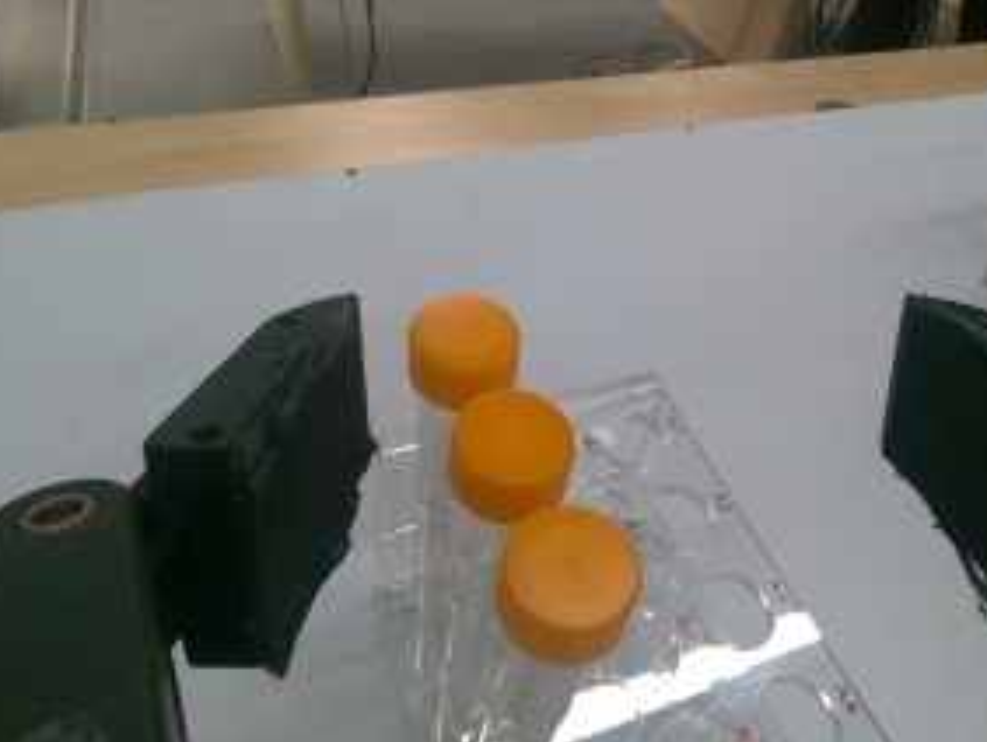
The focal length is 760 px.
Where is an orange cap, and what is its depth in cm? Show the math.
Position in the image: (568, 568)
Edge pixels: (568, 509), (568, 666)
Size in the image = 666 − 509 = 157 px
Actual size ≈ 2.2 cm
Distance = focal length × actual size / size in the image = 760 × 2.2 / 157 = 10.6 cm
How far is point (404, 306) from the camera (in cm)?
31.3
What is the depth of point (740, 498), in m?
0.268
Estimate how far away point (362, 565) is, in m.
0.233
